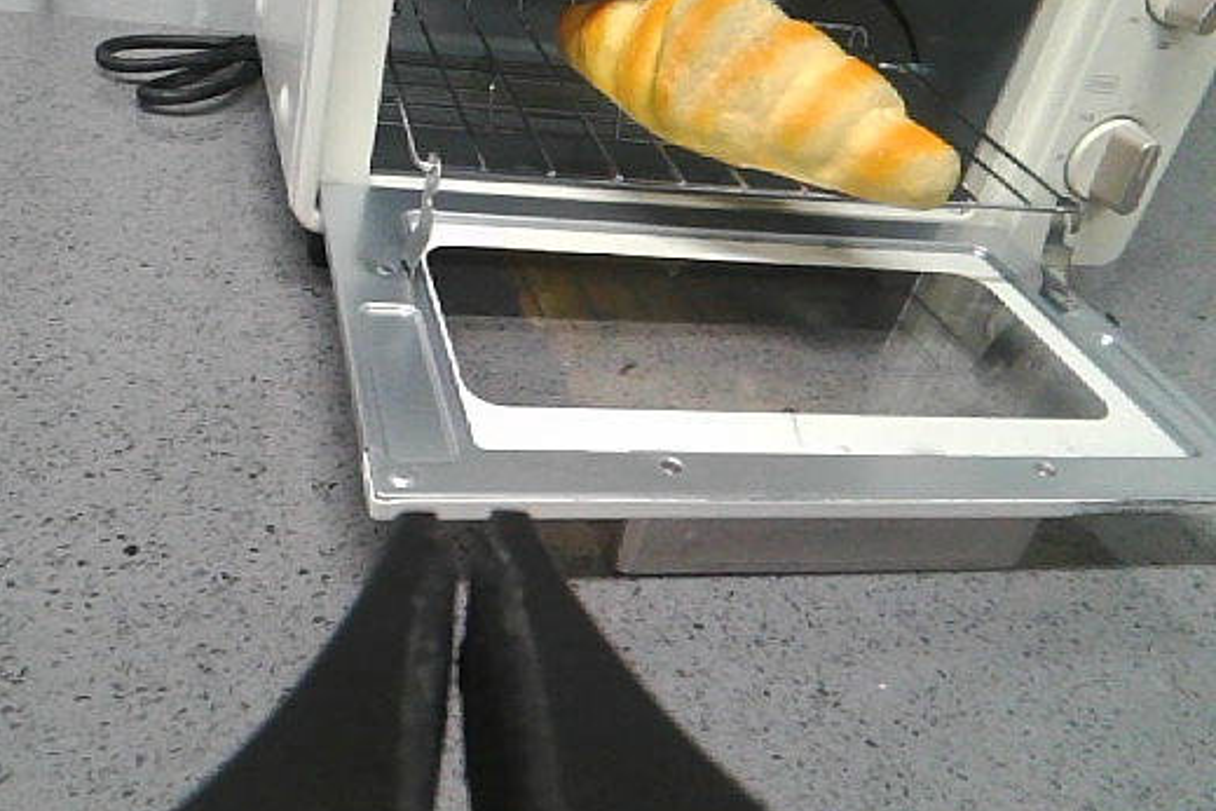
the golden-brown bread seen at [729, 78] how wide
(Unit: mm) 55mm.
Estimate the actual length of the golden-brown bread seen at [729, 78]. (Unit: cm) 15.0cm.
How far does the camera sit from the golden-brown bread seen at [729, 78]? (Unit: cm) 38.6cm.
